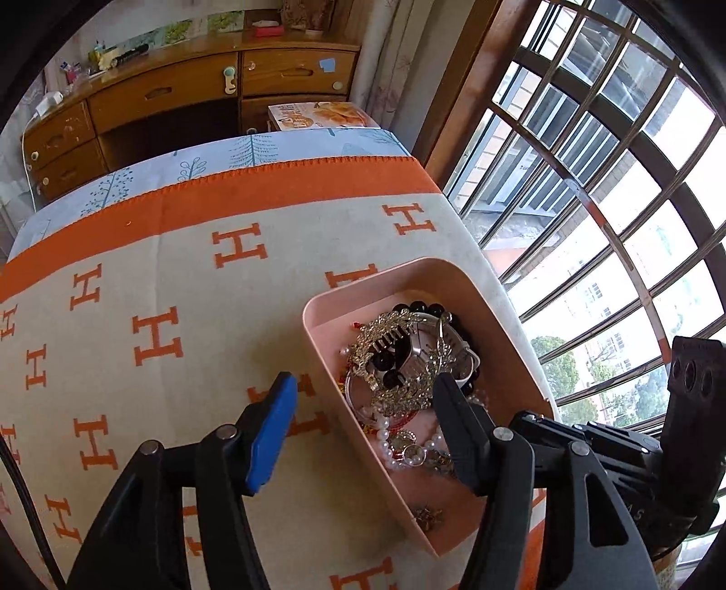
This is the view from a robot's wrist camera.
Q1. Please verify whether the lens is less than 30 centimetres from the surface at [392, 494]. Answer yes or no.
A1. Yes

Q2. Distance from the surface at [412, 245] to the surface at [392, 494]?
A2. 21.7 centimetres

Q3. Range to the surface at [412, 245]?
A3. 26.7 centimetres

